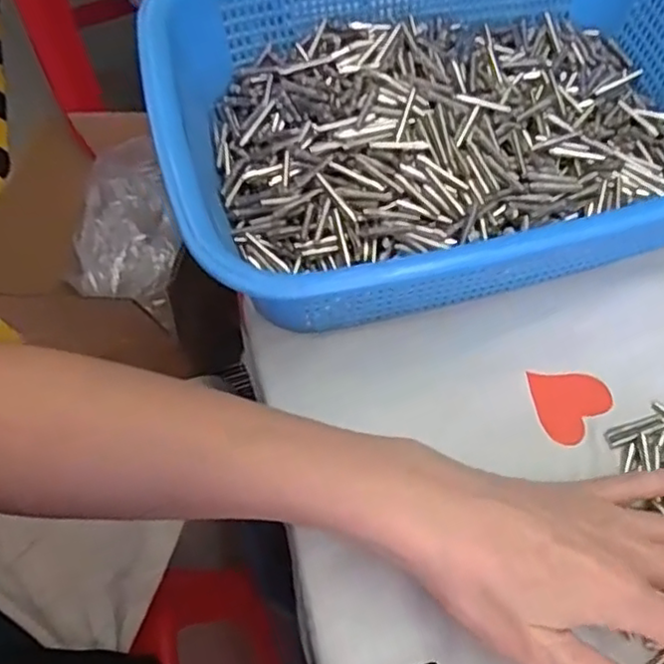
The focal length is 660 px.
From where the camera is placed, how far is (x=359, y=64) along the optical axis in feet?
1.207

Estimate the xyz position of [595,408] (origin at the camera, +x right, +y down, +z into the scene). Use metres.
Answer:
(0.130, 0.038, 0.305)

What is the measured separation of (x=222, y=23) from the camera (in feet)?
1.245

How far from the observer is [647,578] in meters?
0.218

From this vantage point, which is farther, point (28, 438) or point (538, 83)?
point (538, 83)

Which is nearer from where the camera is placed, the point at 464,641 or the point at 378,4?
the point at 464,641

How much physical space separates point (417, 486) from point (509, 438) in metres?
0.081

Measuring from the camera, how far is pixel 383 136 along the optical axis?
34.1 cm

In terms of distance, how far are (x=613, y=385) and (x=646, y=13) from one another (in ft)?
0.738

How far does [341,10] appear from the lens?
1.284 feet

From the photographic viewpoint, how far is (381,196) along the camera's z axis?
333 millimetres

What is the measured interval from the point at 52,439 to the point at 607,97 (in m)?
0.340

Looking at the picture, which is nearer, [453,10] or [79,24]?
[453,10]

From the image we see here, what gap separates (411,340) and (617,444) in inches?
4.40

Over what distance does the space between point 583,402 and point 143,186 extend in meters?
0.701

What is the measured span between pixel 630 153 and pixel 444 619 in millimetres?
273

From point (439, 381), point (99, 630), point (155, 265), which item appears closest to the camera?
point (439, 381)

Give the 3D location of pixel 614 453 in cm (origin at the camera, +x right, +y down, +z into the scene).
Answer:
(13.5, 5.8, 29.4)

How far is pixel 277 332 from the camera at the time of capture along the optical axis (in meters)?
0.339

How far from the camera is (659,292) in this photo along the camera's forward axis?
33.2 centimetres

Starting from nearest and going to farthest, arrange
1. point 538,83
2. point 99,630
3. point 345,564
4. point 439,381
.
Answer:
point 345,564, point 439,381, point 538,83, point 99,630

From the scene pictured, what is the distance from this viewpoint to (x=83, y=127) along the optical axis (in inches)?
36.78

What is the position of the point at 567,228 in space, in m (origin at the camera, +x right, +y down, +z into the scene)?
(0.099, -0.042, 0.269)
